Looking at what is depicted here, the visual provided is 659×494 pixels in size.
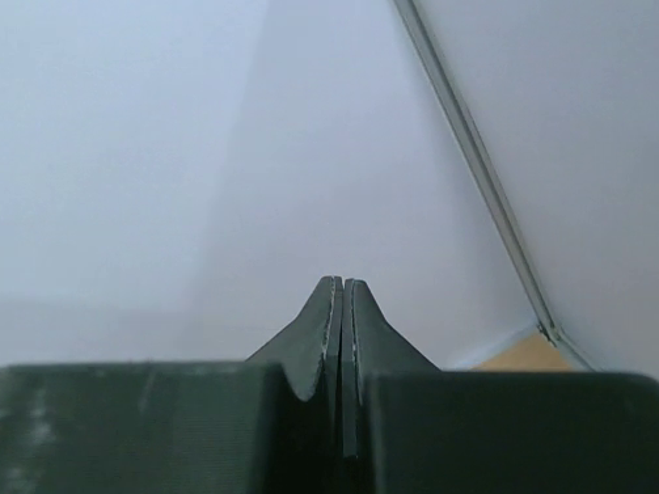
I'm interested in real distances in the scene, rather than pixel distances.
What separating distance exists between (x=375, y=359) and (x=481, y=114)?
0.741m

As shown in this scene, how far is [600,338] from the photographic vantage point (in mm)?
783

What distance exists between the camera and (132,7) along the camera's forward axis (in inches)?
27.63

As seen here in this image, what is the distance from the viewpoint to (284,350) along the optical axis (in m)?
0.090

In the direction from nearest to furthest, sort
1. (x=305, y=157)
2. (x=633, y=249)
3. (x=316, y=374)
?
(x=316, y=374) < (x=633, y=249) < (x=305, y=157)

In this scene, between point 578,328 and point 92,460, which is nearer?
point 92,460

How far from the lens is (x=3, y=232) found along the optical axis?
31.37 inches

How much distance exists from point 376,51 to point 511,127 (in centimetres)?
23.9

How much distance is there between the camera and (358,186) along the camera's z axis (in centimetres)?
84.8

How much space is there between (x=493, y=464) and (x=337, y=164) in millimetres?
811

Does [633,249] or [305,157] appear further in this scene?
[305,157]

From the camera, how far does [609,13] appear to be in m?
0.389

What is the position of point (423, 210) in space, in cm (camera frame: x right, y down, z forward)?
(16.3, -6.4, 88.1)

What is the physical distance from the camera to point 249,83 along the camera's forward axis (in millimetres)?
761

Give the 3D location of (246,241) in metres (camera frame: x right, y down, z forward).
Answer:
(-0.136, -0.009, 0.858)

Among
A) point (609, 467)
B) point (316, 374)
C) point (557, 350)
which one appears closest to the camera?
point (609, 467)

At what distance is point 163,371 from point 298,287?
2.858ft

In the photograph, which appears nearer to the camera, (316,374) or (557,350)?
(316,374)

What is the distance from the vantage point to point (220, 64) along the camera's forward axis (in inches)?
29.37

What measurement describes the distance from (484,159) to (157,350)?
647 millimetres

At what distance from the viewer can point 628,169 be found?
0.473m

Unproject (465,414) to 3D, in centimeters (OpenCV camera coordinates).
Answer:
(0.9, 1.1, 3.3)

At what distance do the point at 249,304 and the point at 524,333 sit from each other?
53.4 cm
